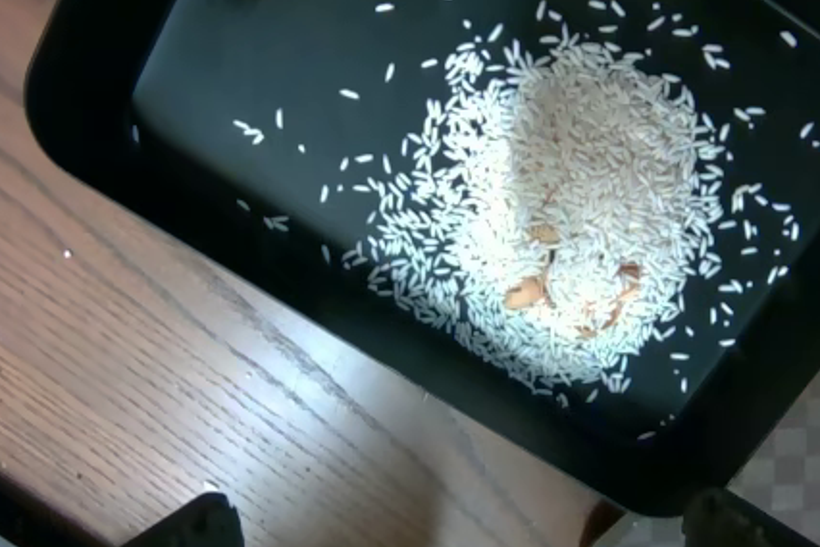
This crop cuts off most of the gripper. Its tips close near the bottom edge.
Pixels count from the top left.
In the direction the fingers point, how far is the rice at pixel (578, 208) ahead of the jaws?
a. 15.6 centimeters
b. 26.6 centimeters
a
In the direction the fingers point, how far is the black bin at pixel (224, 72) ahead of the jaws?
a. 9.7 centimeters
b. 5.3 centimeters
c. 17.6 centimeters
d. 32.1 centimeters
c
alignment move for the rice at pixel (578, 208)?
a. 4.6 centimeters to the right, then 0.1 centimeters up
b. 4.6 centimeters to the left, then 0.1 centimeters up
a
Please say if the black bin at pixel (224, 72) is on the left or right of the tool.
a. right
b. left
b
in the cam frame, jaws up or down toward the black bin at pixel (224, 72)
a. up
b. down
a
